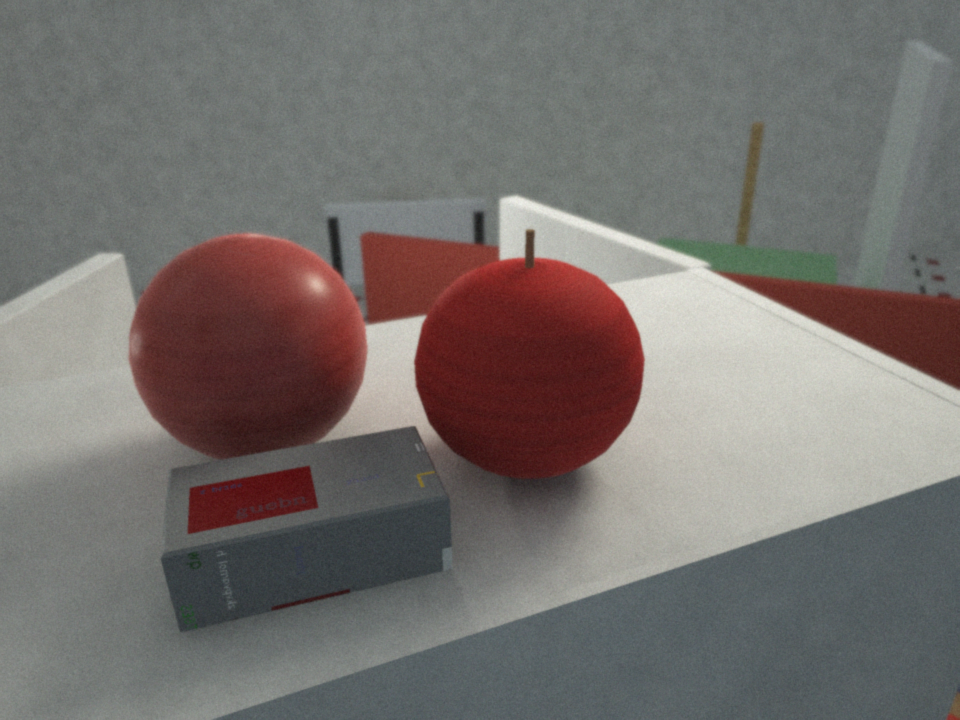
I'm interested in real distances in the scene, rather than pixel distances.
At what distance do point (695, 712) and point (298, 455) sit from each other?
0.134 metres

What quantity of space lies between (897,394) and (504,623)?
0.564 ft

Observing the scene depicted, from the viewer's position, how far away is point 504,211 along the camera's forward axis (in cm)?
50.8

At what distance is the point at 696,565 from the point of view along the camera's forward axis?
7.24 inches

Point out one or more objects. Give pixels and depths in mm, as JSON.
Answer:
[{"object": "ball", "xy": [247, 346], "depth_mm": 187}]

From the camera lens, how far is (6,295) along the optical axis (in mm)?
3729

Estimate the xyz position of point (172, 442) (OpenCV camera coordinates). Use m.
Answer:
(-0.098, 0.026, 0.236)

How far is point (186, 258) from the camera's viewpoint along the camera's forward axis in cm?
20.0

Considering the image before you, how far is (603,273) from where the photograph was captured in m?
0.435

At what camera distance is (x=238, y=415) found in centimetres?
19.2

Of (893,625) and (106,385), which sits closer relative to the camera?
(893,625)

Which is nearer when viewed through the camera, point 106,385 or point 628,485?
point 628,485

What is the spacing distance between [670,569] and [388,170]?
142.61 inches

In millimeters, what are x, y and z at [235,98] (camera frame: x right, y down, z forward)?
(-1128, -1206, 3425)

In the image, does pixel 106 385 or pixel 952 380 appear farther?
pixel 952 380

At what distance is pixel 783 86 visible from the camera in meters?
3.633

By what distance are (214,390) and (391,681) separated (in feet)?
0.272

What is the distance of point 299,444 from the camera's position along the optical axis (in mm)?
209
